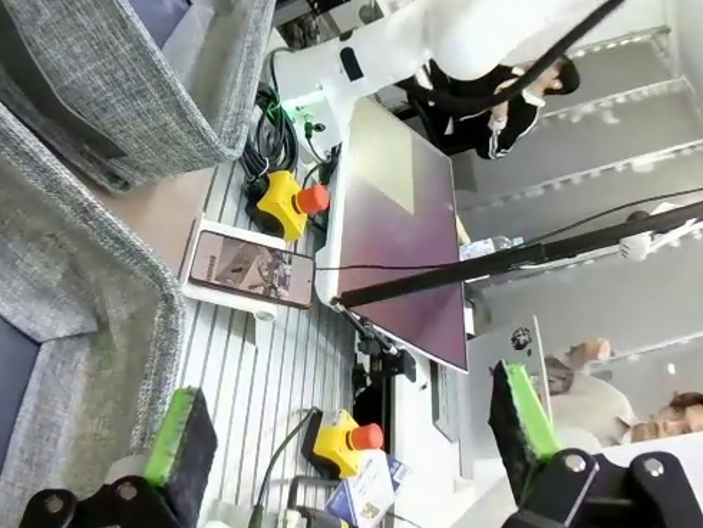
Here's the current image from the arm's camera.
depth of point [192, 162] (cm):
30.3
more remote of point [675, 237] and point [56, 479]:
point [675, 237]
spatial distance point [477, 477] to point [675, 237] (cm):
245.9
point [492, 190] or point [477, 477] in front:
point [477, 477]
